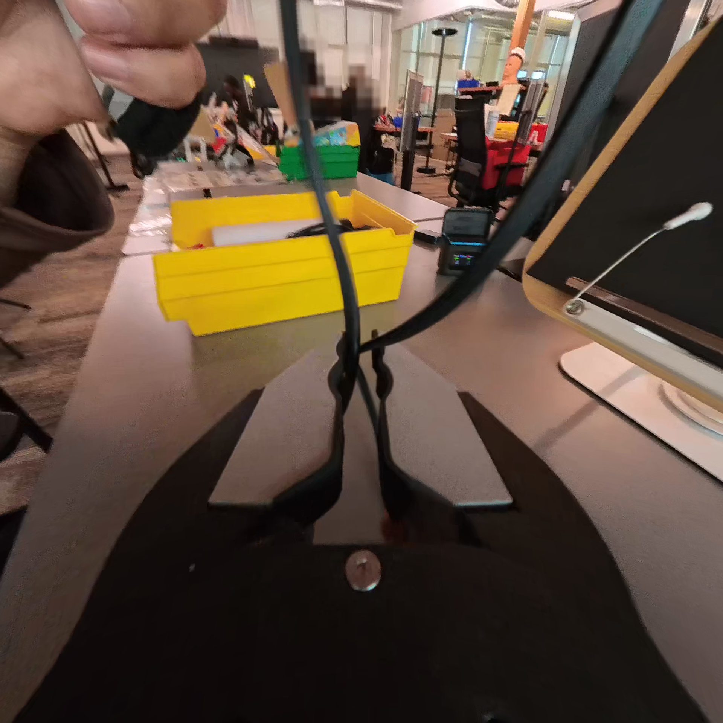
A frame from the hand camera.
Depth check: which is nearer the camera, the spot at (490, 201) or the spot at (708, 417)?
the spot at (708, 417)
Would you say the spot at (294, 697) is behind the spot at (271, 52), depth-wise, from the camera's view? Reply YES or NO.
NO
If you measured from the camera, would the spot at (506, 451) or the spot at (53, 370) be closer?
the spot at (506, 451)
Work out how far the spot at (471, 434) is from the spot at (490, 201).
283 cm
Find the depth of the spot at (471, 434).
8 cm
Based on this photo, what's the distance between the spot at (708, 417) and the spot at (53, 370)?
206 cm
